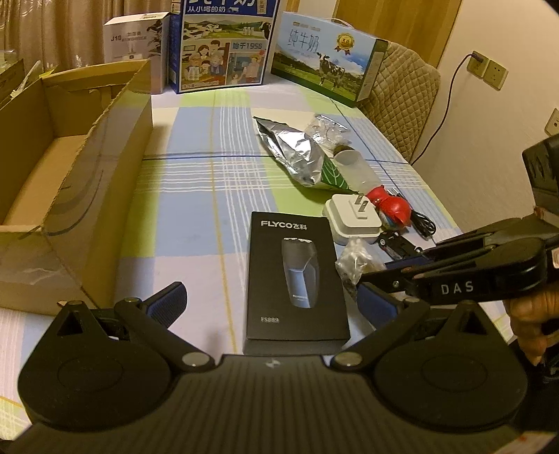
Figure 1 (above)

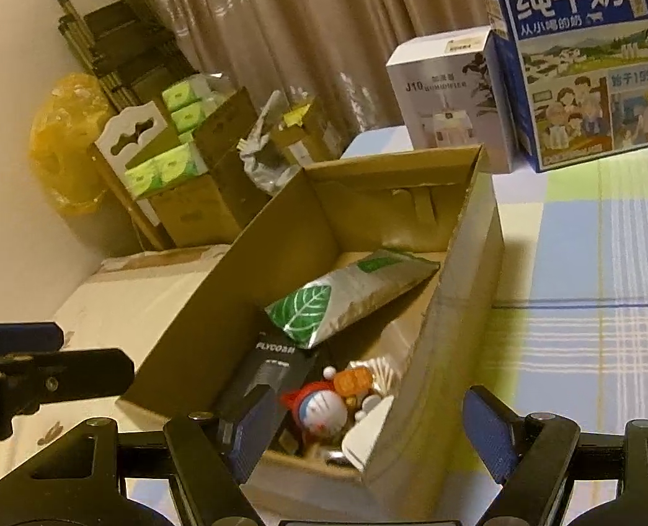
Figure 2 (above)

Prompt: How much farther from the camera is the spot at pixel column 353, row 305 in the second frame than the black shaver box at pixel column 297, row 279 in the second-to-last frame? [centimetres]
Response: 22.6 cm

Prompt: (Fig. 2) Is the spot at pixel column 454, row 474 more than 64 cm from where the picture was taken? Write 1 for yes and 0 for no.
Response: 0

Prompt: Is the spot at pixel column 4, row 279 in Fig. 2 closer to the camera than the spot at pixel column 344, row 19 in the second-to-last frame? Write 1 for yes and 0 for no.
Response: 0

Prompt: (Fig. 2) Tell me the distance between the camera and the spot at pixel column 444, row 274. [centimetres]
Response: 29.5 cm

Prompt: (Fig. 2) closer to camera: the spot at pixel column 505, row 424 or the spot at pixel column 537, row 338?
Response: The spot at pixel column 505, row 424

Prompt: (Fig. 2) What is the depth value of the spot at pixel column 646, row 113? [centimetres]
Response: 48.8 cm

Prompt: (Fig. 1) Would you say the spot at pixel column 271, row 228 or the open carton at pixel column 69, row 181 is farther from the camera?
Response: The spot at pixel column 271, row 228

